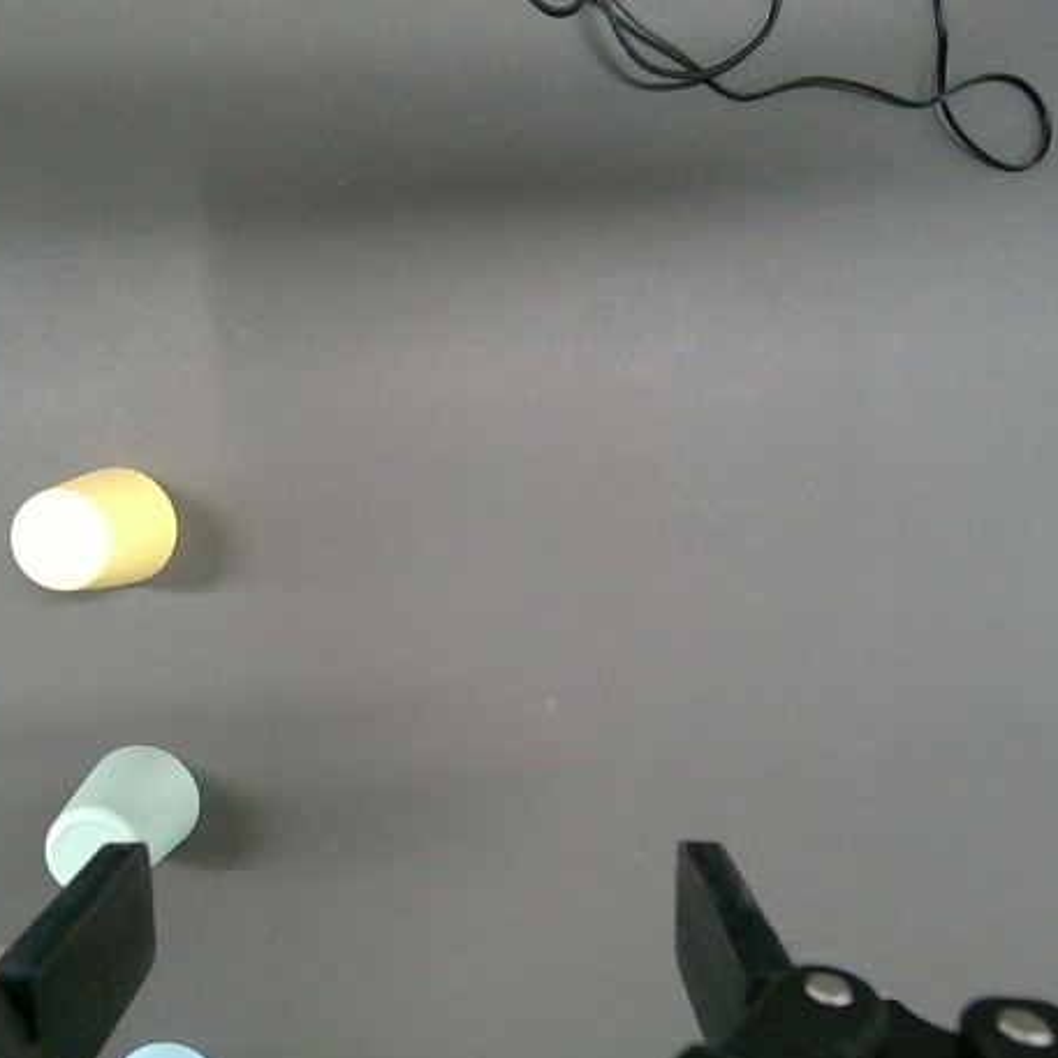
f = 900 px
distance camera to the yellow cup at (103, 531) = 49 centimetres
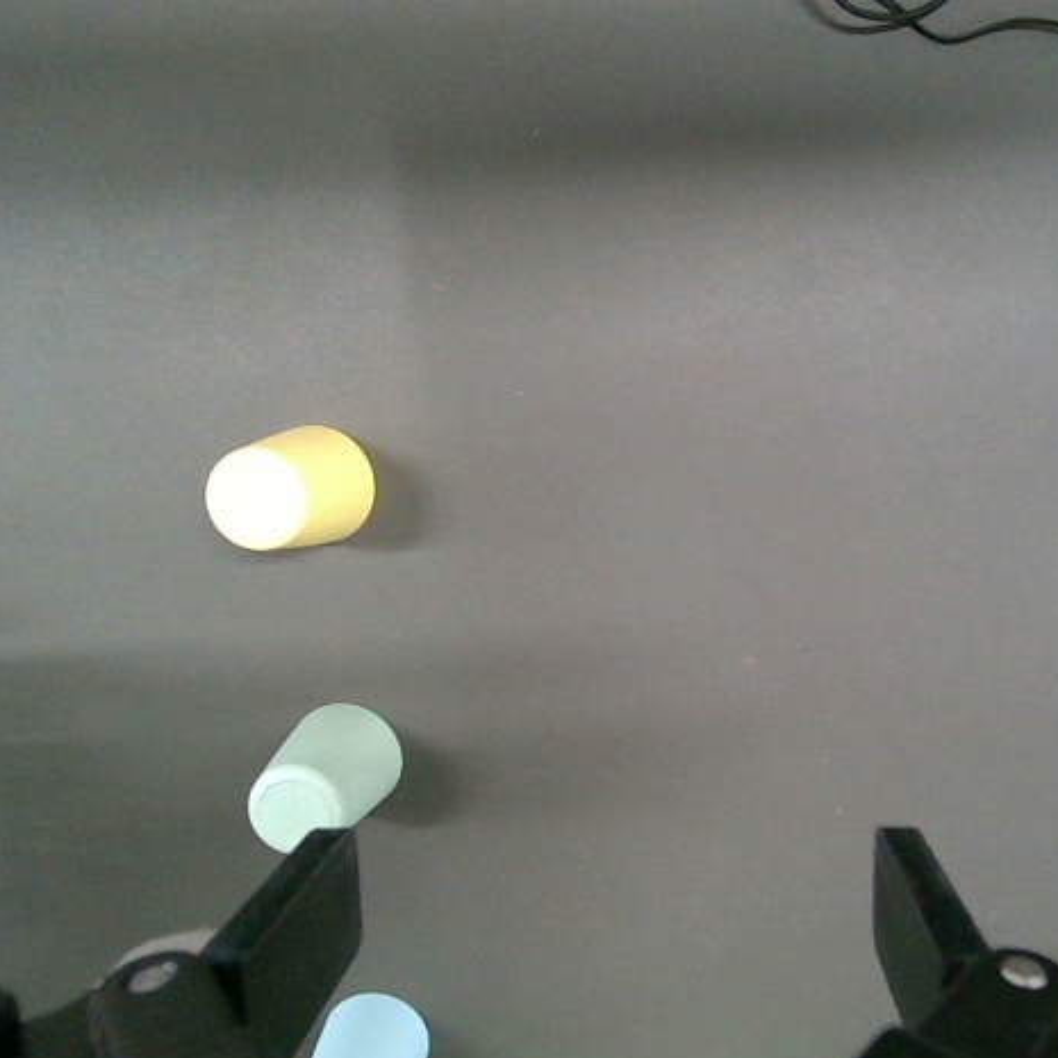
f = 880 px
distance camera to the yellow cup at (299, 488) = 48 centimetres
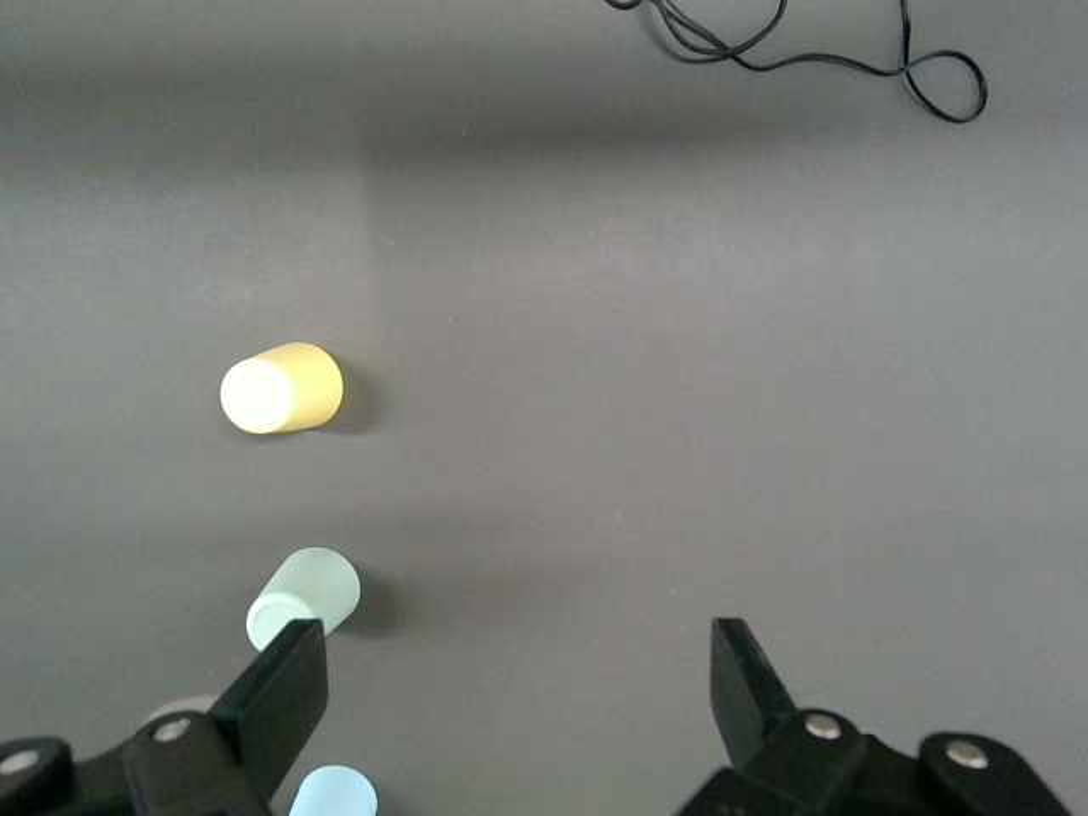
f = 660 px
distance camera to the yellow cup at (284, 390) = 49 centimetres
